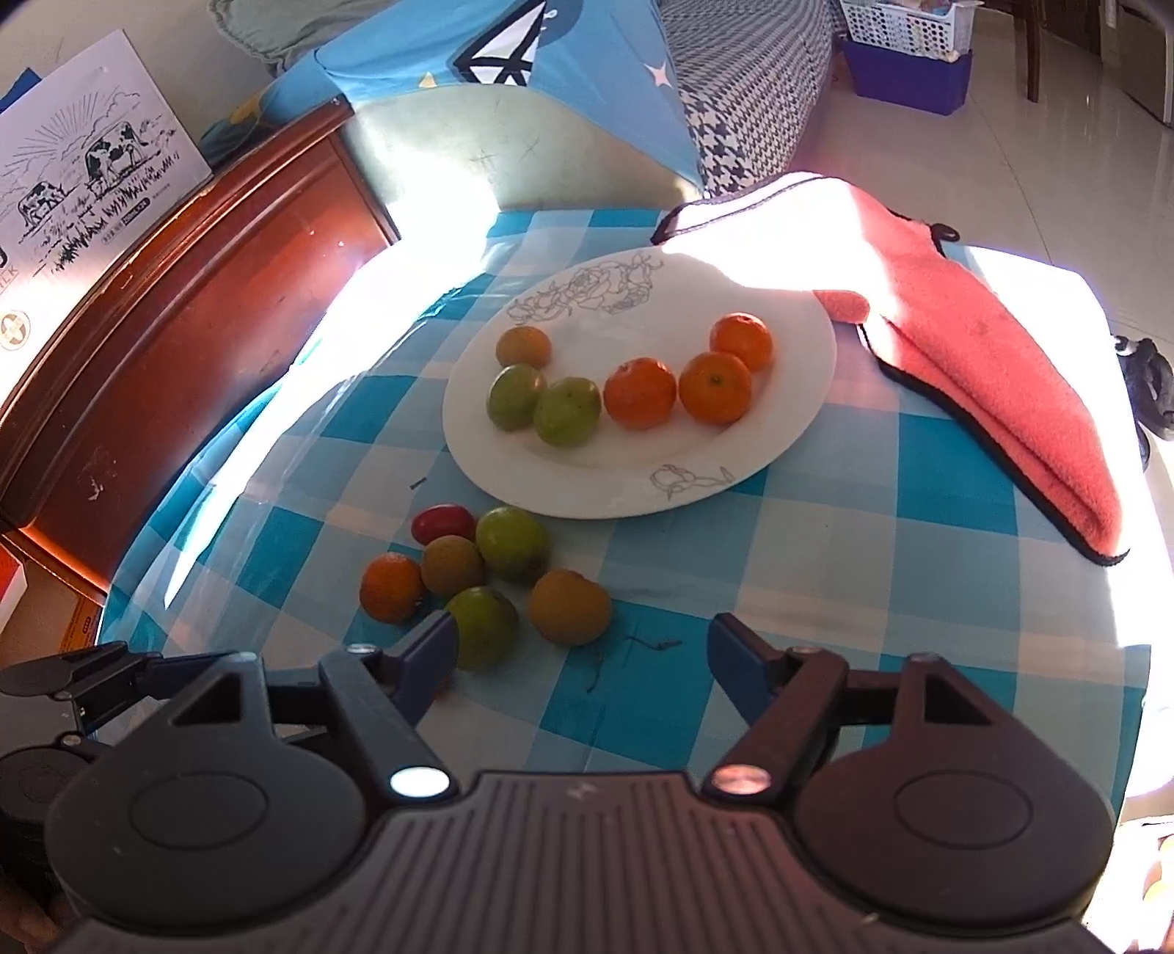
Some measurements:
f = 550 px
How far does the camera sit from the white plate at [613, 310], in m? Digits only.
0.316
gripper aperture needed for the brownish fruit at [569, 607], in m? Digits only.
0.031
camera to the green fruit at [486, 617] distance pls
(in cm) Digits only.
19.9
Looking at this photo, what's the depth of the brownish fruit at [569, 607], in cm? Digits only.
19.5
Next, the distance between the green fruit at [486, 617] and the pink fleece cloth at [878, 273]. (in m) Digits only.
0.239
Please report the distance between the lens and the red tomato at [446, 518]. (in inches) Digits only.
9.6
